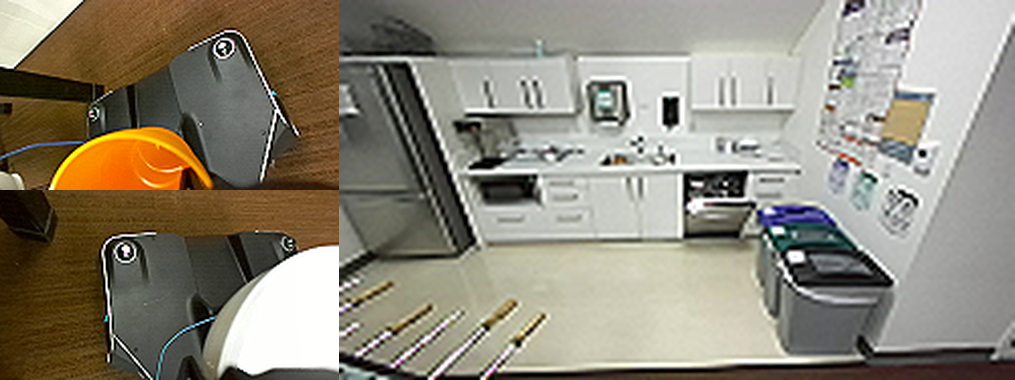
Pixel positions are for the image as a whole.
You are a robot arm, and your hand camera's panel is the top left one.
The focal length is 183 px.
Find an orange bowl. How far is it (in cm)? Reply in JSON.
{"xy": [132, 158], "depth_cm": 15.4}
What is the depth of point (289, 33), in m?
0.601
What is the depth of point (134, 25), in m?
0.909
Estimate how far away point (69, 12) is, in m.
1.094
